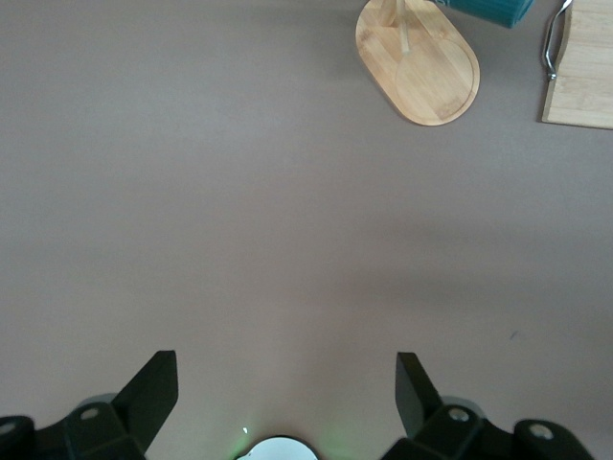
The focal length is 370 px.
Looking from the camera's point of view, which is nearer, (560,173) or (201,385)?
(560,173)

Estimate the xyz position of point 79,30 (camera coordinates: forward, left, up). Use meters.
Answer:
(0.579, 0.361, 0.321)

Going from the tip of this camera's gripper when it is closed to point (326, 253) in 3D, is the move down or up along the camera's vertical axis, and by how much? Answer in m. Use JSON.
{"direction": "up", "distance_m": 0.030}

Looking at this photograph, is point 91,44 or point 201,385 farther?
point 201,385

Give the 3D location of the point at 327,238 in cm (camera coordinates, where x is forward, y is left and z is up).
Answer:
(62.6, -2.9, -0.7)

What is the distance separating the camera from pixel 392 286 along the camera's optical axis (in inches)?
25.11

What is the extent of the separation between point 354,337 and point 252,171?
339 millimetres

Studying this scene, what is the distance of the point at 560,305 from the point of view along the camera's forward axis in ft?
2.077

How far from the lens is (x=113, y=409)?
111 mm

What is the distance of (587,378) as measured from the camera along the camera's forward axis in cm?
65.6

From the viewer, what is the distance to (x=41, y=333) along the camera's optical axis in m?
0.679

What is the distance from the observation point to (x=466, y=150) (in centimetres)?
59.1

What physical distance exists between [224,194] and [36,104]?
33.8cm

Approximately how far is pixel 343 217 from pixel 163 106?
0.342 meters

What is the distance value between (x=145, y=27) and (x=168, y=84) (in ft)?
0.299

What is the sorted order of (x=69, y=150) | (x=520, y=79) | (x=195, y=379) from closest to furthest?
(x=520, y=79) < (x=69, y=150) < (x=195, y=379)

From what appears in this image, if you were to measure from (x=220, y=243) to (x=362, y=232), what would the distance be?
0.792 feet

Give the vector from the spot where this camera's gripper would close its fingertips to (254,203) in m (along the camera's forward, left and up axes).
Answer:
(0.456, 0.082, 0.113)

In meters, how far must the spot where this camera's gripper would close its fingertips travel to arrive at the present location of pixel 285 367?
0.542

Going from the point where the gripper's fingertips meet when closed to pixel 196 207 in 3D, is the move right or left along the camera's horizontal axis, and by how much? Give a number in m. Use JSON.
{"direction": "left", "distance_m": 0.179}

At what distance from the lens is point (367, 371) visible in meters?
0.670

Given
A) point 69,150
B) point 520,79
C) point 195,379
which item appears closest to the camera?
point 520,79

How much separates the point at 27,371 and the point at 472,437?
2.812 feet

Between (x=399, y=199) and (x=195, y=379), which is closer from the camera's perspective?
(x=399, y=199)

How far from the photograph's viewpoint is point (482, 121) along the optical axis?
58.2 cm

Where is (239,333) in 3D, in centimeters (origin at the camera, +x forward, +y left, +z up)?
(66.5, 12.5, -17.9)

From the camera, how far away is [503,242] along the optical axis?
61.7 centimetres
